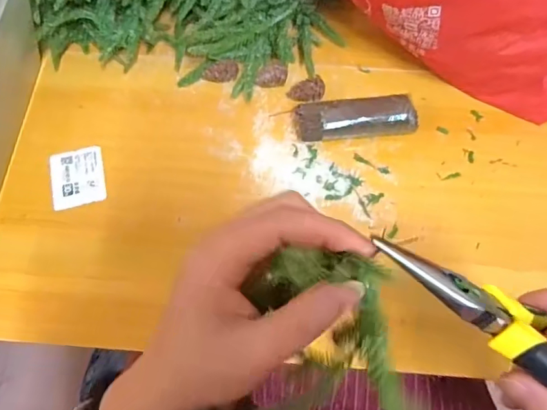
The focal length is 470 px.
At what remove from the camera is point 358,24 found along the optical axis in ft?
1.690

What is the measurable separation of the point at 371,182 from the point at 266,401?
238 millimetres

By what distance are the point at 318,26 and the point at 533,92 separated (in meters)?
0.223

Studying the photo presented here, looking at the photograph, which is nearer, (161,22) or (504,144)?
(504,144)

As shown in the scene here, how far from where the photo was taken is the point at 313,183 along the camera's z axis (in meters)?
0.441

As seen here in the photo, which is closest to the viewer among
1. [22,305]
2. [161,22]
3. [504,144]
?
[22,305]

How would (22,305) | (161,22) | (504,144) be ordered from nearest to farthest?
(22,305), (504,144), (161,22)

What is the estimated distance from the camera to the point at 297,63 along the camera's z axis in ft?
1.617

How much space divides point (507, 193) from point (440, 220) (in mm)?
69

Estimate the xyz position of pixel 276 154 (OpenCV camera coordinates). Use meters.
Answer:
(0.003, -0.049, 0.453)

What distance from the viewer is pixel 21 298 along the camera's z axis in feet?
1.345

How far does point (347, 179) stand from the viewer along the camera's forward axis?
1.452 ft

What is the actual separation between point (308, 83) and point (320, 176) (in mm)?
96

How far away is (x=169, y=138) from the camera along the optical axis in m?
0.465

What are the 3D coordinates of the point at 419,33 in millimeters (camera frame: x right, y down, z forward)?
(130, -153, 419)

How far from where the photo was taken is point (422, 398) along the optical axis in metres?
0.436

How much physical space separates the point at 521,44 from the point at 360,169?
0.569 ft

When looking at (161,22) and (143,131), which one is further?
(161,22)

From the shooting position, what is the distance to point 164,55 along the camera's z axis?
500mm

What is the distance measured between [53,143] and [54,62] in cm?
9.8

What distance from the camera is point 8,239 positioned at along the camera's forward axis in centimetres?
42.6

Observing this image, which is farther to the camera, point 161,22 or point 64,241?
point 161,22

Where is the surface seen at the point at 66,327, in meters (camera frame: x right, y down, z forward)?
(-0.181, 0.107, 0.409)
